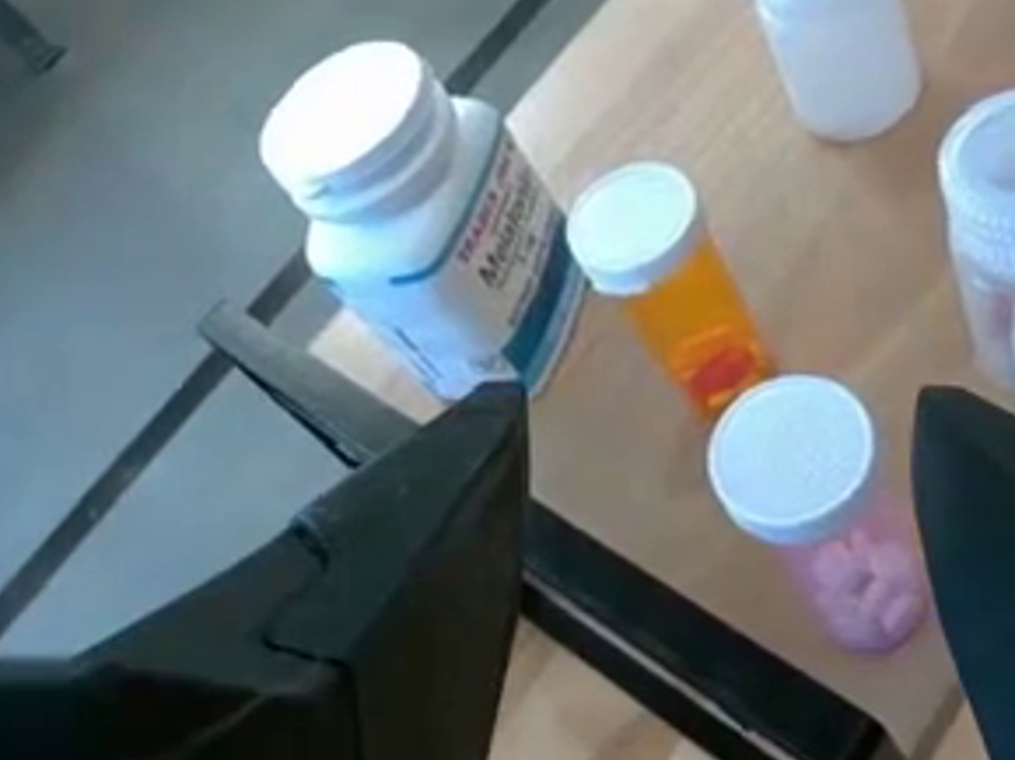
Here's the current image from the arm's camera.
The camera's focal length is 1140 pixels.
What's the actual width across the large white labelled bottle at pixel (439, 257)? Answer in a sentence. -> My estimate is 5.2 centimetres.
Along whichever side is longest, how long is the large white labelled bottle at pixel (439, 257)? Tell me briefly. -> Best guess, 9.0 centimetres.
How far off is the orange vial at pixel (642, 246) from whoever took this picture? Answer in a sentence. -> It's 21.3 centimetres away.
Report the point-to-point distance between the large white labelled bottle at pixel (439, 257) and the orange vial at pixel (642, 246). Tell me briefly. -> Somewhere around 5.2 centimetres.
What depth would a depth sensor at the camera report for the large white labelled bottle at pixel (439, 257)? Answer in a sentence. -> The large white labelled bottle at pixel (439, 257) sits about 24.2 centimetres away.
